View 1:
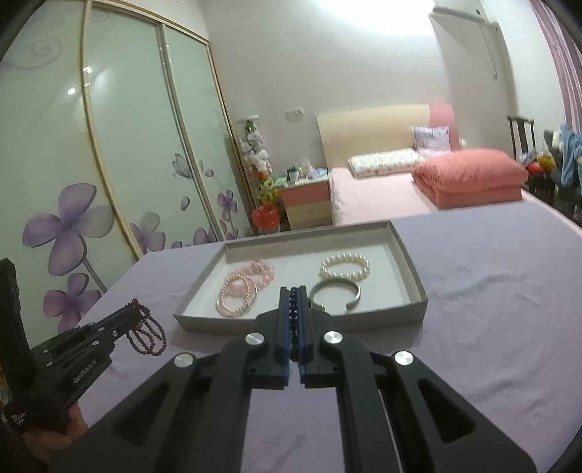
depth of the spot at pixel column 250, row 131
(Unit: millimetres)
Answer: 2004
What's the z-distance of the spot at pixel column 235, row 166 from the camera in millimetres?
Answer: 2190
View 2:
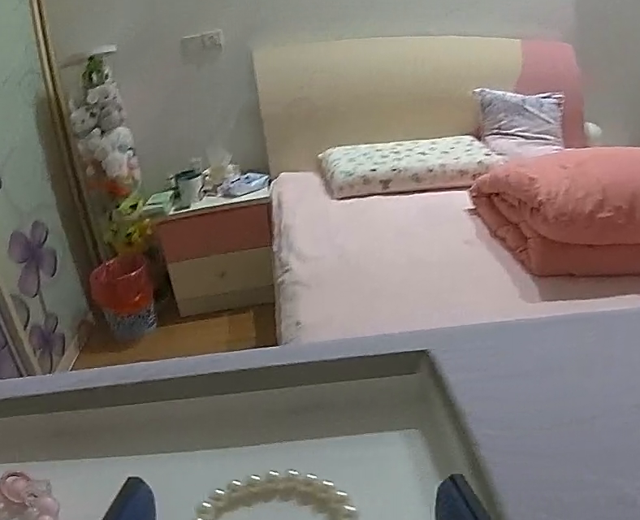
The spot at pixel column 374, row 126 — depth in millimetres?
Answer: 2072
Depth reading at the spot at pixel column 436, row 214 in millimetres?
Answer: 1516
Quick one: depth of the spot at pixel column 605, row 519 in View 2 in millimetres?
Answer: 179
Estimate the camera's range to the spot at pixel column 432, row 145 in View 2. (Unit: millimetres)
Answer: 1960
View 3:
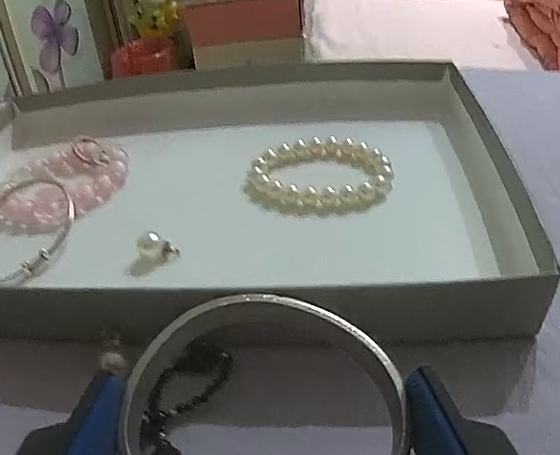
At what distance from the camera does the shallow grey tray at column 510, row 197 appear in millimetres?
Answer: 222
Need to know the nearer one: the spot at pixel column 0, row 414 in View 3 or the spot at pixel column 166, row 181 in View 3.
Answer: spot at pixel column 0, row 414 in View 3
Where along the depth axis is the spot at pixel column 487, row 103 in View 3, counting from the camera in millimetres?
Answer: 351
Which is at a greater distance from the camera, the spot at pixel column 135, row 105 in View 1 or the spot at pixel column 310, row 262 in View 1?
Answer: spot at pixel column 135, row 105 in View 1
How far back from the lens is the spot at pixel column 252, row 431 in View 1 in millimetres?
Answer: 151
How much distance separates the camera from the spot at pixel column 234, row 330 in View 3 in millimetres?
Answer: 198
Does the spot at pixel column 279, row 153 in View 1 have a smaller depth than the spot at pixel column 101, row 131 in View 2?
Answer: no
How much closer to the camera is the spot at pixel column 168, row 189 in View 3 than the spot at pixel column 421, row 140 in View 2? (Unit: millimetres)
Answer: 1743
